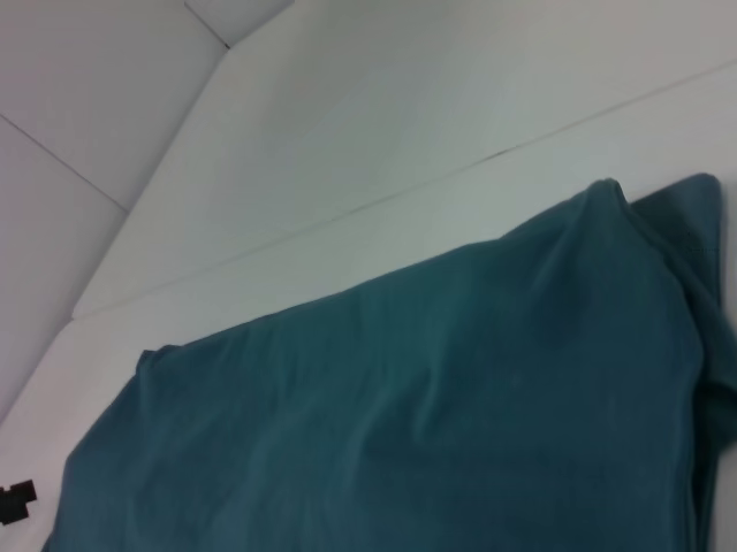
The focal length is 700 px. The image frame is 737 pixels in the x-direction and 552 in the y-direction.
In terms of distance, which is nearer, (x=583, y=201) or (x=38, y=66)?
(x=583, y=201)

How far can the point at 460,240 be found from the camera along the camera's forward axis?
17.98 inches

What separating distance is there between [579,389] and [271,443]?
0.217m

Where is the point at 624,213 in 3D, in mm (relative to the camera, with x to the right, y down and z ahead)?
(125, -33, 353)

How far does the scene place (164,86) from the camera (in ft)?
3.863

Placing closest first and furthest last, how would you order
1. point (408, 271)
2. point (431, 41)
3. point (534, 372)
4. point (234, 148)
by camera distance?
1. point (534, 372)
2. point (408, 271)
3. point (431, 41)
4. point (234, 148)

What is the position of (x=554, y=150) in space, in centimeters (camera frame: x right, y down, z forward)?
(11.6, -8.4, 45.1)

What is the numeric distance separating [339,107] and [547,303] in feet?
1.477

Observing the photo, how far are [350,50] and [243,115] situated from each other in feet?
0.693

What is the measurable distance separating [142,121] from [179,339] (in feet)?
1.976

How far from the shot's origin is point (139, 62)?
114.5 cm

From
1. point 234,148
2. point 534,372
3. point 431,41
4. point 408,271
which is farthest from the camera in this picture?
point 234,148

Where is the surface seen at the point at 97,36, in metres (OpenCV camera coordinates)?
(-0.430, -0.378, 1.091)

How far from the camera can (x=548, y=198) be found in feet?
1.393

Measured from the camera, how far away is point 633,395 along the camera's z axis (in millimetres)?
295

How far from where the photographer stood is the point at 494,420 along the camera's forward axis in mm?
342

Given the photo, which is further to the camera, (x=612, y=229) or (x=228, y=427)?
(x=228, y=427)

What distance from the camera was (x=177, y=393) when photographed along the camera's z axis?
0.589 metres

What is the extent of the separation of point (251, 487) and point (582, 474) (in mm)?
226

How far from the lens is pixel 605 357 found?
0.317m

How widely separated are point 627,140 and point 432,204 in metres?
0.145

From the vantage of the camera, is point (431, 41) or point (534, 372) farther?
point (431, 41)

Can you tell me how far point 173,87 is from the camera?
1.192m
